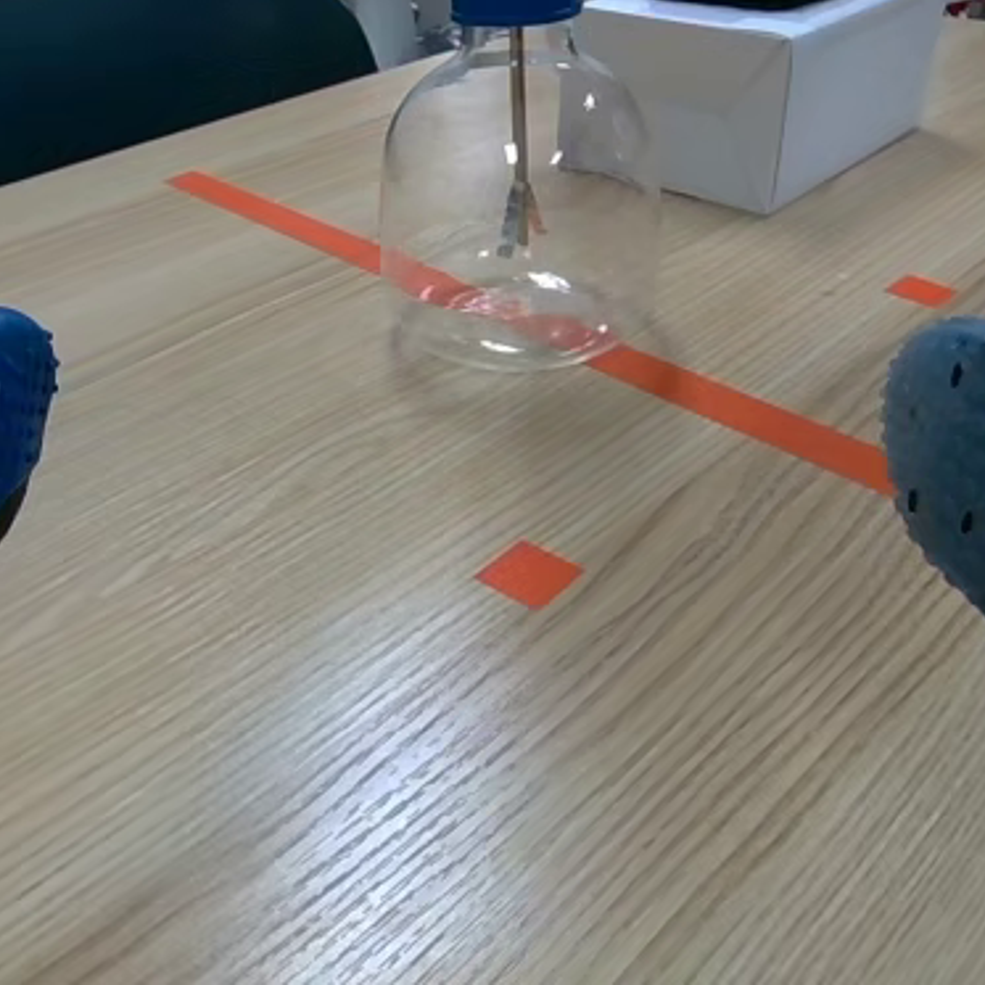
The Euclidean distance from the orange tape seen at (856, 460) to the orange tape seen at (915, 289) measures 11.7 centimetres.
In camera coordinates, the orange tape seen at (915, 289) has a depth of 38.2 centimetres.
